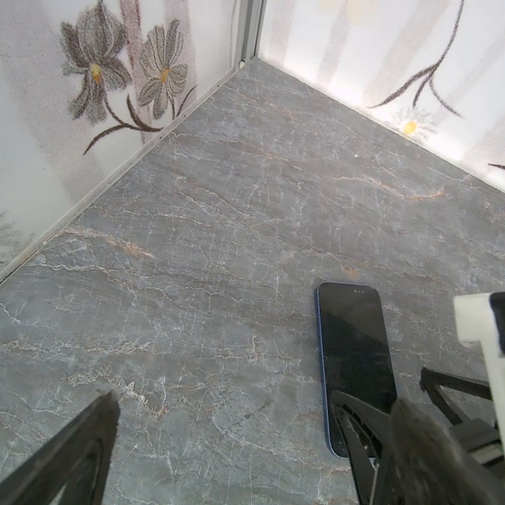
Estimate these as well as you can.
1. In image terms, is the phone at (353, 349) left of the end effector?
no
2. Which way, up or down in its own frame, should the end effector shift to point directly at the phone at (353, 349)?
down
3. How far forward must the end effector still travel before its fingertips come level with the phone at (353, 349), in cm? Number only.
14.3
